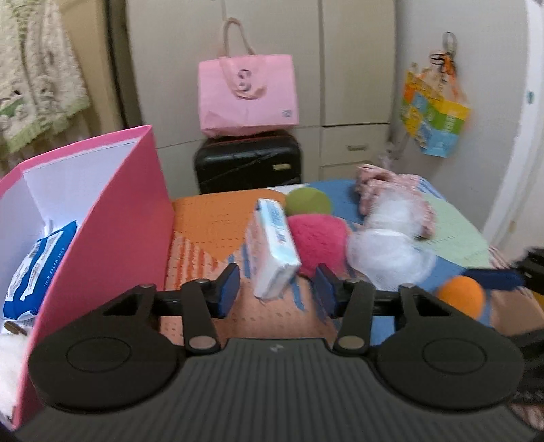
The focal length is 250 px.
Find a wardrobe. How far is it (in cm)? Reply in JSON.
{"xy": [340, 45], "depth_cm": 80.5}
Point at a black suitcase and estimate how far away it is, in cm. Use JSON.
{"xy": [263, 160], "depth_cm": 77.7}
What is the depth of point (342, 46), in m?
0.81
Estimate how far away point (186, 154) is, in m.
0.94
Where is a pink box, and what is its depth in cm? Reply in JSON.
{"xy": [84, 190], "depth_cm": 23.0}
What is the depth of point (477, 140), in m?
0.55
